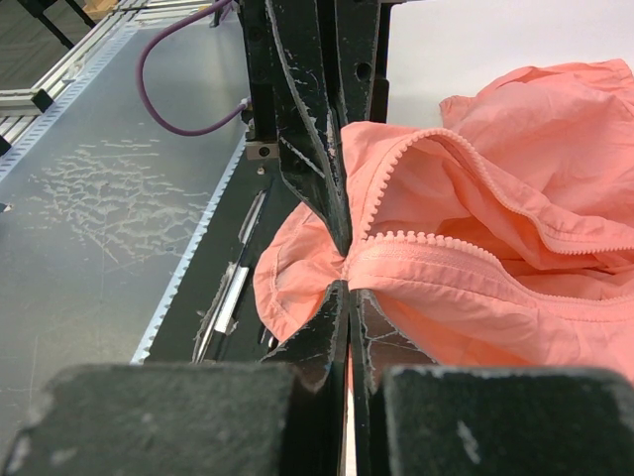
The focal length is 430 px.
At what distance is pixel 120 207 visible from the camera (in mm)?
533

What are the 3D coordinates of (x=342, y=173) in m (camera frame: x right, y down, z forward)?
(0.012, -0.028, 0.187)

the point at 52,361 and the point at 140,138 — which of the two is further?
the point at 140,138

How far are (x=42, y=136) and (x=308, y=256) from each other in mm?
510

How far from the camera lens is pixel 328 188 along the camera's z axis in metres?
0.20

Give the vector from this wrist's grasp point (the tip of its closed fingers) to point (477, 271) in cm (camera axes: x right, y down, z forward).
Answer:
(4.5, -0.6, -0.4)

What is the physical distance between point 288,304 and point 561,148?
25.9cm

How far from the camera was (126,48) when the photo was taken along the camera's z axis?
0.81 m

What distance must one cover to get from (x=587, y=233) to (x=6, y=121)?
838 millimetres

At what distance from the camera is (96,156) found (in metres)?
0.61

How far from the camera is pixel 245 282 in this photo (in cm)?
42.4

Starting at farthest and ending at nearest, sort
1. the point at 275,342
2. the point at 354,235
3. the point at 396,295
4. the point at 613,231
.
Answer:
1. the point at 275,342
2. the point at 613,231
3. the point at 354,235
4. the point at 396,295

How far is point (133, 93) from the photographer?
696 millimetres

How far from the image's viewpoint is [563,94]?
30.0cm

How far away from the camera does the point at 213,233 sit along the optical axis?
0.47 m

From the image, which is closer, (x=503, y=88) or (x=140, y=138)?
(x=503, y=88)

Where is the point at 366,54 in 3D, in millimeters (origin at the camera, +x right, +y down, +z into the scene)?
(23, -83, 192)

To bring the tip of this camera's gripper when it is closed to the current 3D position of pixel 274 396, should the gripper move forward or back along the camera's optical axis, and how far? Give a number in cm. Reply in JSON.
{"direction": "back", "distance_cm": 11.5}

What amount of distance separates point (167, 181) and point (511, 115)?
40.6cm

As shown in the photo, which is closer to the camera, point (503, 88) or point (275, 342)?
point (503, 88)

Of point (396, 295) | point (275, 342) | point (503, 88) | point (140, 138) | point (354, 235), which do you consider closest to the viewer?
point (396, 295)

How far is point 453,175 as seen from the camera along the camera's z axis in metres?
0.21

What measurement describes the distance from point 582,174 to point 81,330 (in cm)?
47.3

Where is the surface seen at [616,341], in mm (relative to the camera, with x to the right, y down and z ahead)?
(137, 47, 183)

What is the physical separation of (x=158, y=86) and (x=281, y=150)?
0.55 m

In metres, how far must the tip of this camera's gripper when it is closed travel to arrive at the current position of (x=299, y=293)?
0.24

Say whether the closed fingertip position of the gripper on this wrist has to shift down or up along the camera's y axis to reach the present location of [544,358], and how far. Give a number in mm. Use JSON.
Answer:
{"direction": "down", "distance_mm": 32}
